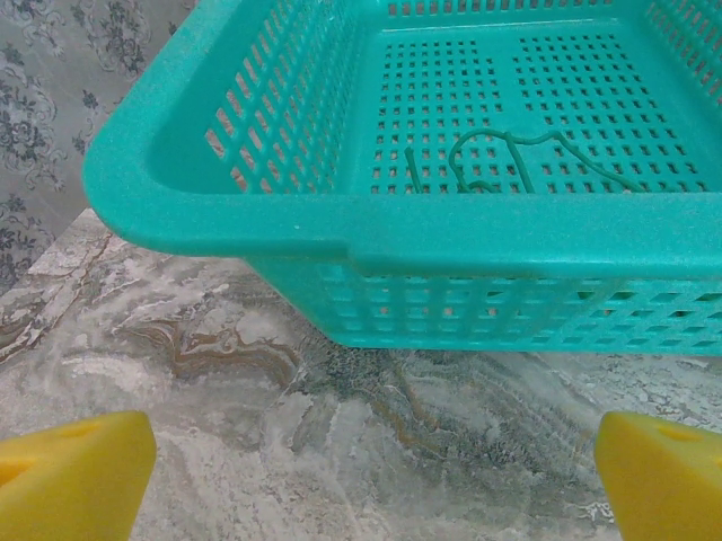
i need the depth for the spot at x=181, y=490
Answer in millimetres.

Approximately 151 millimetres.

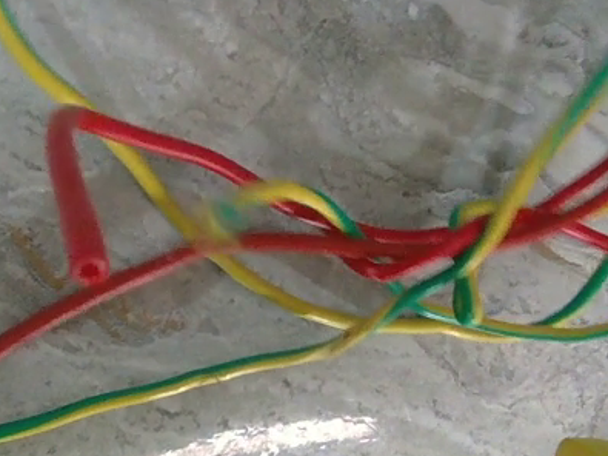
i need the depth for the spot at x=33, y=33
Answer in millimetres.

Approximately 89 millimetres.

